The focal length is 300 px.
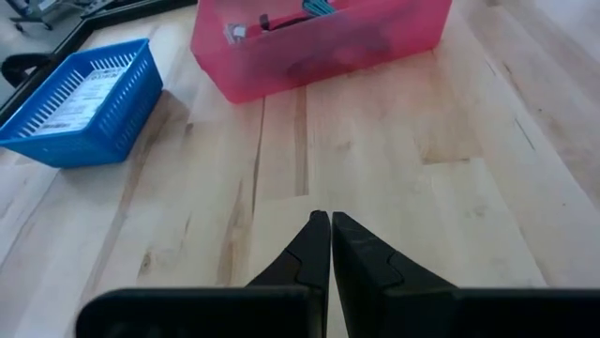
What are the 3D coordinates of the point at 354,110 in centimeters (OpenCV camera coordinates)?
(4.9, -5.7, 28.3)

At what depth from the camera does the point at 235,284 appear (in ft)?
0.681

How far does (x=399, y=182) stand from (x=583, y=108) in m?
0.151

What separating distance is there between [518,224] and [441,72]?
0.525ft

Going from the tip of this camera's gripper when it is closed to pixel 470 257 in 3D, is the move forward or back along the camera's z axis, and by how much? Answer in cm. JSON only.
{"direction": "forward", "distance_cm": 7.4}

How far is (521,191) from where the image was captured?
20.0 centimetres

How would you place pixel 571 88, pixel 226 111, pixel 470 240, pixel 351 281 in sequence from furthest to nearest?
pixel 226 111 > pixel 571 88 > pixel 470 240 > pixel 351 281

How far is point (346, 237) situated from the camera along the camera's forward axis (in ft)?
0.273

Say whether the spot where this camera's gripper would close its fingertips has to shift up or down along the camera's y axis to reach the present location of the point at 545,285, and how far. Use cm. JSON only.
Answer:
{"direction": "down", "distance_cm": 4.4}

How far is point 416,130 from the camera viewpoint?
251 millimetres

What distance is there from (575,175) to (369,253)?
208mm

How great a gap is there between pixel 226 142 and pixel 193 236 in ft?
0.324

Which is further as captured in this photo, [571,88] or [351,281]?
[571,88]

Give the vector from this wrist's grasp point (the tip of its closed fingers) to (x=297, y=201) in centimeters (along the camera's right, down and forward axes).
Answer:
(-1.4, 0.4, 12.8)

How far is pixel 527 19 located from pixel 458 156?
194 millimetres

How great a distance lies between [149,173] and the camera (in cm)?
29.5

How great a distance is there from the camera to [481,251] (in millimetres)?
184

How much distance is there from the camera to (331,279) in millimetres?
189

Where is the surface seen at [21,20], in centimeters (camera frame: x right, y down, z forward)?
(-309.0, -166.7, 331.1)

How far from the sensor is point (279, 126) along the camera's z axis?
0.959 feet

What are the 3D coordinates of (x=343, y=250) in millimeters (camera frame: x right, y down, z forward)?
(11, 21, 84)

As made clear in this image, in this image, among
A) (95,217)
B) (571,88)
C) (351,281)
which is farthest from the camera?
(95,217)

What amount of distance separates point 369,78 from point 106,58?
0.317m

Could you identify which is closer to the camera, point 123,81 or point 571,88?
point 571,88

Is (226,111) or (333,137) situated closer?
(333,137)

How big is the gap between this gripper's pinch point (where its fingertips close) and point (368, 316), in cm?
4.6

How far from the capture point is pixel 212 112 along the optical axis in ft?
1.084
